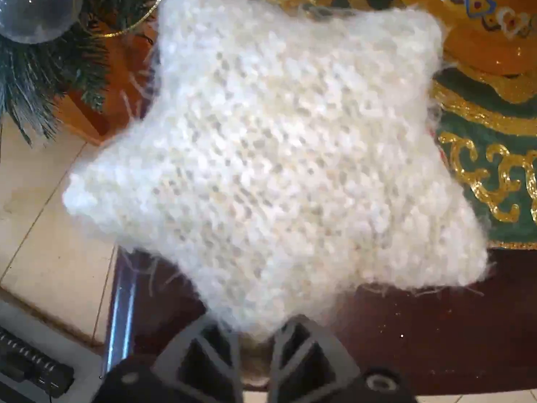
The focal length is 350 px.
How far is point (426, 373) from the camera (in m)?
0.124
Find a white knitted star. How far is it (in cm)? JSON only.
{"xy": [281, 169], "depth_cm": 7.6}
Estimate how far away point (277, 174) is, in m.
0.076
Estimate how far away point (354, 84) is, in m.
0.078
